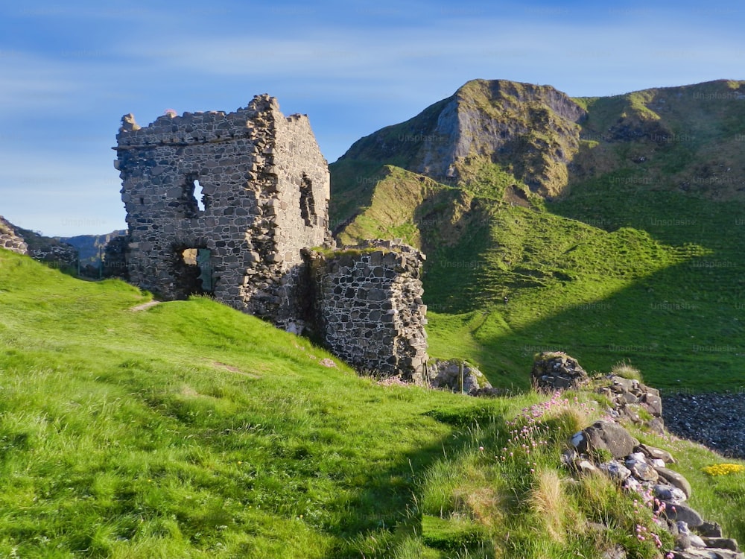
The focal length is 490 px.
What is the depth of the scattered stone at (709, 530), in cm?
535.5
